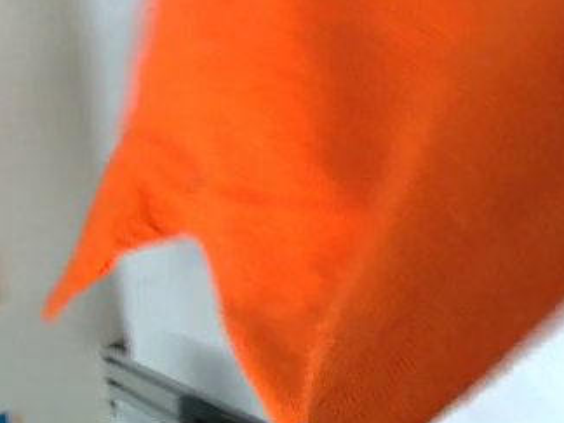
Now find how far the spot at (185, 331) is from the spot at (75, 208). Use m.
0.260 m

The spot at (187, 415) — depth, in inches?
27.2 in

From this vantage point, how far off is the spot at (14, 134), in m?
0.806 m

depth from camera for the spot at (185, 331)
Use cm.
68.1 cm

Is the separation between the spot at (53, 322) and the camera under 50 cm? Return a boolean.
false

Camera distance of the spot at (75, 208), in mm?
848 mm

